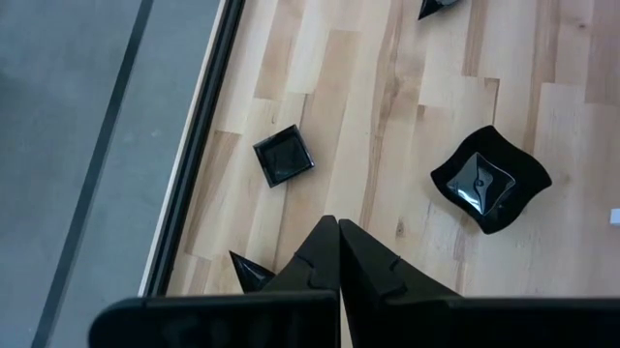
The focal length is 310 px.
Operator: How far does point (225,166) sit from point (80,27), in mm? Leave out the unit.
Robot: 1938
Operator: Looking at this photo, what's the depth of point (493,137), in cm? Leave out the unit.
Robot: 32.6
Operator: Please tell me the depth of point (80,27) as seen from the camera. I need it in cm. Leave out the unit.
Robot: 173.0
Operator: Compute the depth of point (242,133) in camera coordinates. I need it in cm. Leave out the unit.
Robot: 42.9
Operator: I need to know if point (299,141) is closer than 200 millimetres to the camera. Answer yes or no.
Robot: No
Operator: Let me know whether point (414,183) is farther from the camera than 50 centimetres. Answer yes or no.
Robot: No
